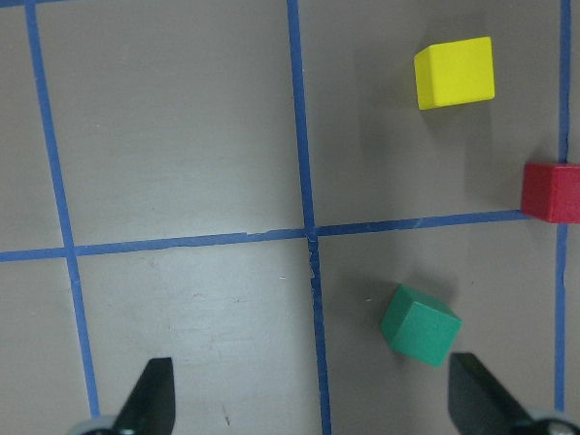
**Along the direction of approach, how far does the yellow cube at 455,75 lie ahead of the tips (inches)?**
8.8

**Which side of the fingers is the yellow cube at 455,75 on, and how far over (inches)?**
5.3 to the right

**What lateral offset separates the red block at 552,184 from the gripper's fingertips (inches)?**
8.8 to the right

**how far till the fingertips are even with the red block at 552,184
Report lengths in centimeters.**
22.9

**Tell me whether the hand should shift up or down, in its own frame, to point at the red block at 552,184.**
up

